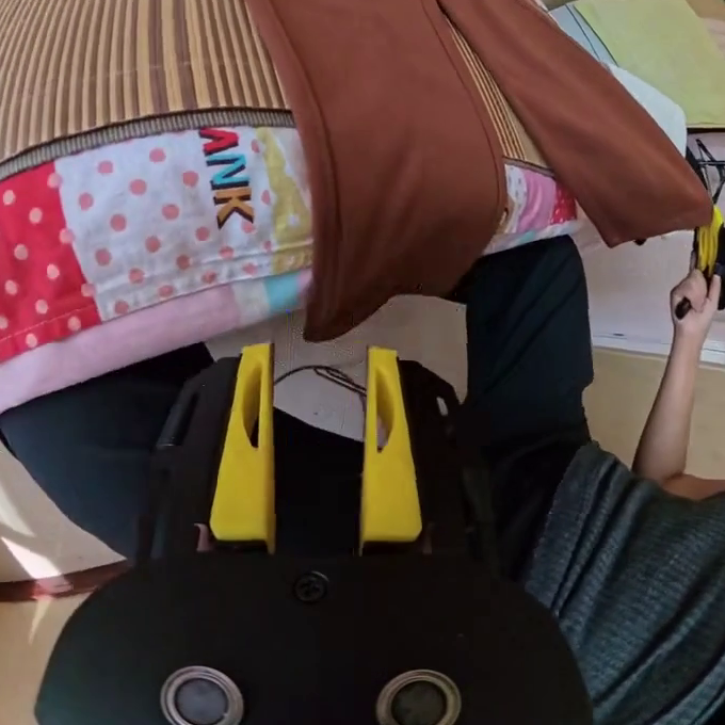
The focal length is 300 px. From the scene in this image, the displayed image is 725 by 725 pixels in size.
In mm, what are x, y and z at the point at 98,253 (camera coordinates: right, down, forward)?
(-161, -68, 132)

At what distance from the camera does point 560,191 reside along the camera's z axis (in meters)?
0.483

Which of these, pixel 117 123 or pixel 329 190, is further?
pixel 329 190

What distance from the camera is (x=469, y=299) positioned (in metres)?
0.635

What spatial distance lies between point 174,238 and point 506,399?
1.894 ft

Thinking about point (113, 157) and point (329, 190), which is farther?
point (329, 190)

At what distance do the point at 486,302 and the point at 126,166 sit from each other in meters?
0.624

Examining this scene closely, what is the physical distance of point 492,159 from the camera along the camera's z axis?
32.8 cm

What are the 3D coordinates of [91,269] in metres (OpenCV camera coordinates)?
(-0.168, -0.059, 0.132)

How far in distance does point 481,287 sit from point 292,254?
49.1 cm

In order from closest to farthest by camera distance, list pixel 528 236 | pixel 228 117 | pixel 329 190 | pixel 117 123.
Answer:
1. pixel 117 123
2. pixel 228 117
3. pixel 329 190
4. pixel 528 236

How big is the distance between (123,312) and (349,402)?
102.3cm

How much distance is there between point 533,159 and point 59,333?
0.657 metres

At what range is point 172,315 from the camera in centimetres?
18.9

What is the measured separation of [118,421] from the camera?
0.156 m

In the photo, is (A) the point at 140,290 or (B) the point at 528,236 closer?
(A) the point at 140,290

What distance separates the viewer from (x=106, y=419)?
0.152 m

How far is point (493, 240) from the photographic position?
0.443 m

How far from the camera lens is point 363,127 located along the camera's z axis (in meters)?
0.215

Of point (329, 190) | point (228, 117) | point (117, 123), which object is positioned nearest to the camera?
point (117, 123)

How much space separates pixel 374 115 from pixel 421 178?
7.9 centimetres

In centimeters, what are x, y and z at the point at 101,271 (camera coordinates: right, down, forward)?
(-16.3, -5.8, 13.8)

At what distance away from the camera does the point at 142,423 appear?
16.4cm
